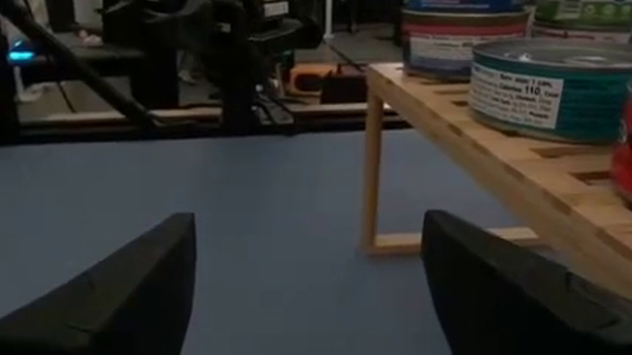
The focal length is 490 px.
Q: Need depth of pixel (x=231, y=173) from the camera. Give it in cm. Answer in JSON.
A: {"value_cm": 60.7}
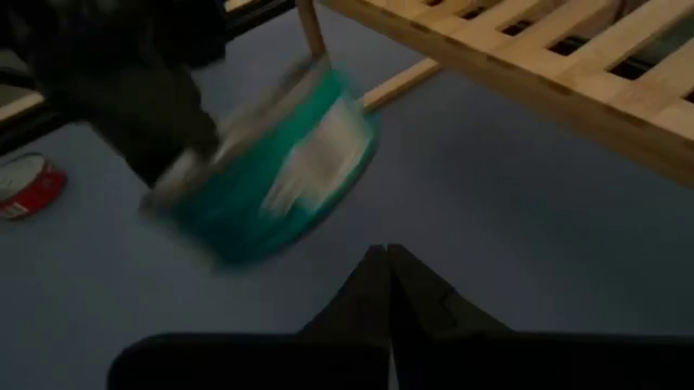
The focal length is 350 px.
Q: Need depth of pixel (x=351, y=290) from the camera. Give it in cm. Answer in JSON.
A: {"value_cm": 7.3}
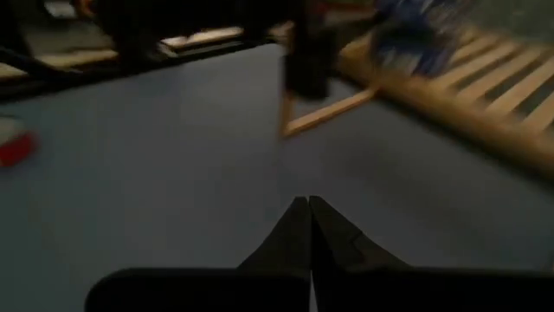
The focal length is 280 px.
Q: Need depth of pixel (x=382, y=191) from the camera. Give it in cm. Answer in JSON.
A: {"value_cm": 38.5}
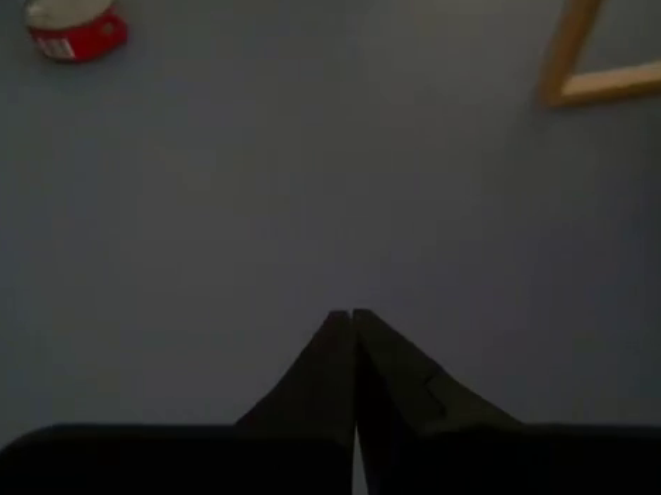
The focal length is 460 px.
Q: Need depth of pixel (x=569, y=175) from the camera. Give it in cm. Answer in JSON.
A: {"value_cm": 30.4}
